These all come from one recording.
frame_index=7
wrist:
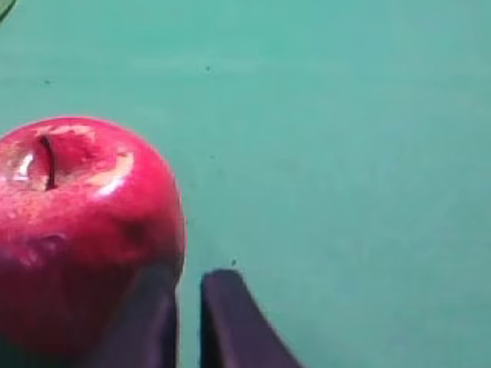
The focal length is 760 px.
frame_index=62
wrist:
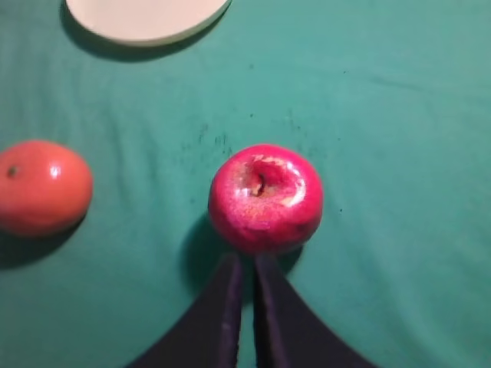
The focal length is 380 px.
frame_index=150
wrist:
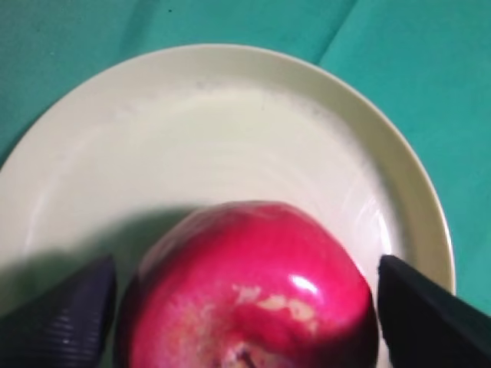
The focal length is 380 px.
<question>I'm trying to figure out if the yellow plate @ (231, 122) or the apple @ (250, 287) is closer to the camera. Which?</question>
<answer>The apple.</answer>
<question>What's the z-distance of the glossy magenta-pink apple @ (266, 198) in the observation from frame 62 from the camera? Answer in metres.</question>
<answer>Roughly 0.233 m.</answer>
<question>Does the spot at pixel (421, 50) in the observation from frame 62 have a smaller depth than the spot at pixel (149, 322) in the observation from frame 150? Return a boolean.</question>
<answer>False</answer>
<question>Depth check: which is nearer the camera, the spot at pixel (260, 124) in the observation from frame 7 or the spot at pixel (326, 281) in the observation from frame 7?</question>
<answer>The spot at pixel (326, 281) in the observation from frame 7.</answer>
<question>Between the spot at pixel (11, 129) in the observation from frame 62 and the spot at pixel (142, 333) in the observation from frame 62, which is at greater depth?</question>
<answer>The spot at pixel (11, 129) in the observation from frame 62.</answer>
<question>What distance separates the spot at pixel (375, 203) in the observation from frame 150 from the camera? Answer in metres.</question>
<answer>Roughly 0.175 m.</answer>
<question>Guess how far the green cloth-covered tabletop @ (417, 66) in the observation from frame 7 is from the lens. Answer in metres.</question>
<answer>Roughly 0.380 m.</answer>
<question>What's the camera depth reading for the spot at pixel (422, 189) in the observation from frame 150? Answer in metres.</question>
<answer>Roughly 0.165 m.</answer>
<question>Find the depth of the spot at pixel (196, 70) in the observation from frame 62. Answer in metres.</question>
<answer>Roughly 0.360 m.</answer>
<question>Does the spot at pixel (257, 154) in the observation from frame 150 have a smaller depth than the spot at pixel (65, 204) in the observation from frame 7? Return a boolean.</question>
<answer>True</answer>
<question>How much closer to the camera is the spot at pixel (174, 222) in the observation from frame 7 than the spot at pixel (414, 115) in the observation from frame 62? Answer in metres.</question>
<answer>0.071 m.</answer>
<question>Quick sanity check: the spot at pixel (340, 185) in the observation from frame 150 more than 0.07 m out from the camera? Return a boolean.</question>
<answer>True</answer>
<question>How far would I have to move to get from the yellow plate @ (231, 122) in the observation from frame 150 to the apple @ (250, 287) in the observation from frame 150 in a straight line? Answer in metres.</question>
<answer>Roughly 0.105 m.</answer>
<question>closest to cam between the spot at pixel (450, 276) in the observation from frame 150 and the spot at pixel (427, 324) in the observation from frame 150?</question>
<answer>The spot at pixel (427, 324) in the observation from frame 150.</answer>
